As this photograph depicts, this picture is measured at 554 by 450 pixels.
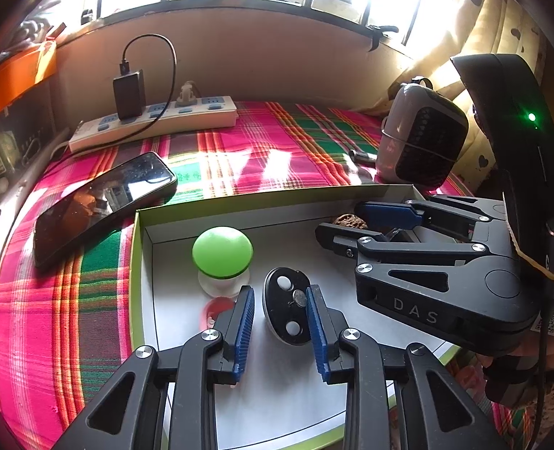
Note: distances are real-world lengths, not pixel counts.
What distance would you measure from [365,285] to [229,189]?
14.8 centimetres

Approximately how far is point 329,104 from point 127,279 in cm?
50.7

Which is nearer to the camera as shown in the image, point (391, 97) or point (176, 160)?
point (176, 160)

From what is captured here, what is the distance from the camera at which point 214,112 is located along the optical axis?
263 mm

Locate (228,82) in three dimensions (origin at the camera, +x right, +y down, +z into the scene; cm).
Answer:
(-9.6, -28.4, 37.0)

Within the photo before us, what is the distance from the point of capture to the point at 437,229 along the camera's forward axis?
128 millimetres

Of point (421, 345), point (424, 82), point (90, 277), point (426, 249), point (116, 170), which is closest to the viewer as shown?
point (421, 345)

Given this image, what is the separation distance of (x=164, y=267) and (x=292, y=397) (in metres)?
0.115

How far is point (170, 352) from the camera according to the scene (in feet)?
0.222

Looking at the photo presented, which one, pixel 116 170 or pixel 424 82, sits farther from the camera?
pixel 424 82

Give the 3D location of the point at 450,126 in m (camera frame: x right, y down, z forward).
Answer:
(0.201, -0.118, 0.182)

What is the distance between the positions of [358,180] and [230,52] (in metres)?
0.342

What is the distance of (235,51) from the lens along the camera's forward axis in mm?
325

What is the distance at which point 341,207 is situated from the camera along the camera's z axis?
183mm

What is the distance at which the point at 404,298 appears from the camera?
70mm

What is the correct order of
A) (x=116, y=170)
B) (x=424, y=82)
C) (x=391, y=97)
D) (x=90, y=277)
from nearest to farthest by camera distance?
1. (x=90, y=277)
2. (x=116, y=170)
3. (x=424, y=82)
4. (x=391, y=97)

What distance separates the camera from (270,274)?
0.379 ft

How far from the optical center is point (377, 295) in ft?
0.265

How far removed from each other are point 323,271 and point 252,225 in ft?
0.205

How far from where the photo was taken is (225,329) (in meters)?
0.081

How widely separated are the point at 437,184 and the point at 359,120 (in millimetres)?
243

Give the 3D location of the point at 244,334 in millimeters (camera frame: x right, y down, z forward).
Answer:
(-14, 45, 83)

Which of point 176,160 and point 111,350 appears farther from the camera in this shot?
point 176,160
